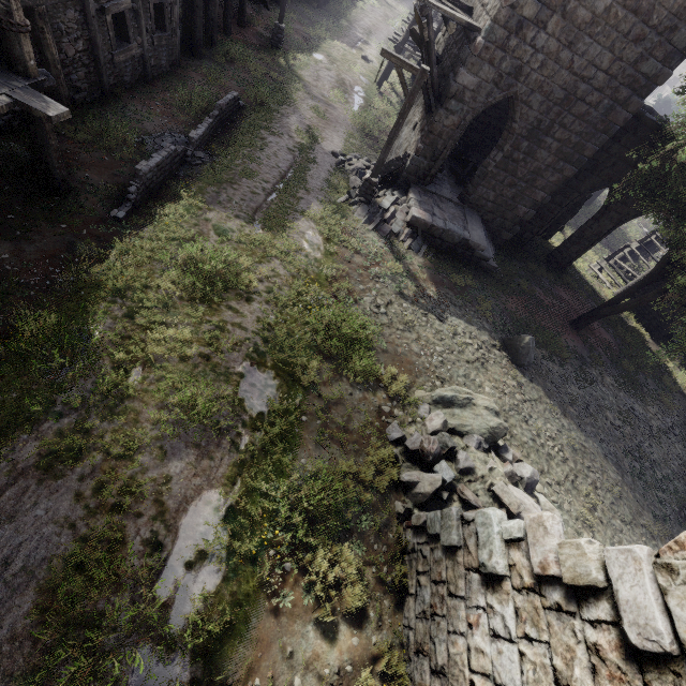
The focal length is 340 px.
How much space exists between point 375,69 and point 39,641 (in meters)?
33.7

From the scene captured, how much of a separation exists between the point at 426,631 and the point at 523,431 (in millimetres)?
6317

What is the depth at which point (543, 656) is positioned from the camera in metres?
3.38

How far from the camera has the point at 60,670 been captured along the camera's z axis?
380 cm

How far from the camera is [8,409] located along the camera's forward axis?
5051 mm

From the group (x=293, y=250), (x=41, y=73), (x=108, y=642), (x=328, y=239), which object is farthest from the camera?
(x=328, y=239)

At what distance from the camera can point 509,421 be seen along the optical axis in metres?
9.64

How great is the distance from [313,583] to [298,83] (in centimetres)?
2210

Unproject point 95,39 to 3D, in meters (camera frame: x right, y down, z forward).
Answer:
(-7.20, -8.85, 9.99)

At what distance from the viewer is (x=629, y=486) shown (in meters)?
10.4

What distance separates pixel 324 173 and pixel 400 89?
1829cm

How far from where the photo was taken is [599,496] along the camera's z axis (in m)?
9.48

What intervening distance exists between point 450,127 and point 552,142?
3830 millimetres

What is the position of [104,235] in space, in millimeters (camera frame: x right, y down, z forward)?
(-5486, -2478, 7891)

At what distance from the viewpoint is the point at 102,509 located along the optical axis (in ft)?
15.8

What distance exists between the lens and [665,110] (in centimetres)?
5566

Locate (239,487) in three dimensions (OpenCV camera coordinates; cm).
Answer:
(-172, 240, 570)

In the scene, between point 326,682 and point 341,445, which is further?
point 341,445

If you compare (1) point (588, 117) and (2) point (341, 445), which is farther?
(1) point (588, 117)

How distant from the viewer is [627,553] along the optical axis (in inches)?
116

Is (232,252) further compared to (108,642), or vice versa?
(232,252)

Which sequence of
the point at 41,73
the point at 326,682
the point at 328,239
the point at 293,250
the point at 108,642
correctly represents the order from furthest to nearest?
the point at 328,239 → the point at 293,250 → the point at 41,73 → the point at 326,682 → the point at 108,642

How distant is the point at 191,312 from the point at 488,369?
338 inches
